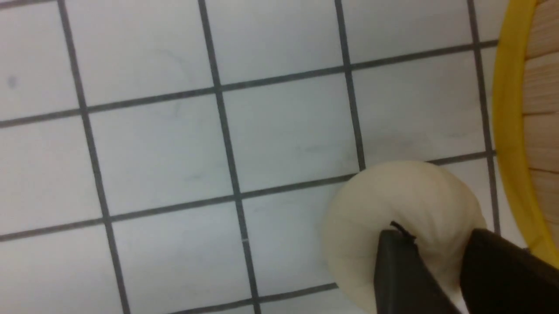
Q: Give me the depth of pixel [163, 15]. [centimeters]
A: Roughly 14.8 cm.
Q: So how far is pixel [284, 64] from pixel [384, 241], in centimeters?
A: ~7.8 cm
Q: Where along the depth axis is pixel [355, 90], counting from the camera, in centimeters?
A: Roughly 15.3 cm.
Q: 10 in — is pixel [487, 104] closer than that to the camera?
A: Yes
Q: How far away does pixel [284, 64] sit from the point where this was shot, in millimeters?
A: Approximately 151 mm.
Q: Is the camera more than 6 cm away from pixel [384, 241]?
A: Yes
